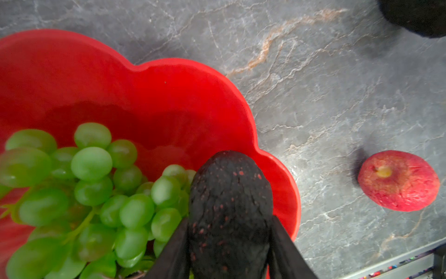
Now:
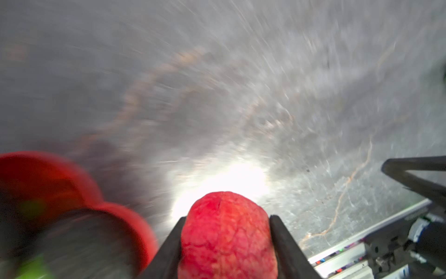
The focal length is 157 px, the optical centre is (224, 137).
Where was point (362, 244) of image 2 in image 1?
[432, 255]
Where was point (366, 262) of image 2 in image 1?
[431, 274]
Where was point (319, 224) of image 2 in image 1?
[404, 226]
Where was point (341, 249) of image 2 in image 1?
[412, 257]
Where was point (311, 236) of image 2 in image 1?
[394, 237]
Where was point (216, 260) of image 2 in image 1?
moved
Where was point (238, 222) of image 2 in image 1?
moved
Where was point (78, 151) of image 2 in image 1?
hidden
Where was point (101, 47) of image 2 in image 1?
out of view
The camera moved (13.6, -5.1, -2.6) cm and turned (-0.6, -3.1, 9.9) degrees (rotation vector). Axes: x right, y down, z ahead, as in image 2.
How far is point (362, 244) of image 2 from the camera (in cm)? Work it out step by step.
Match in image 1: (432, 255)
Lens distortion: small, but non-square pixels can throw off triangulation
Depth ≈ 24.8 cm
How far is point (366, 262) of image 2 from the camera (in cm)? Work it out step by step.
Match in image 1: (431, 274)
Lens distortion: small, but non-square pixels can throw off triangulation
Depth ≈ 25.3 cm
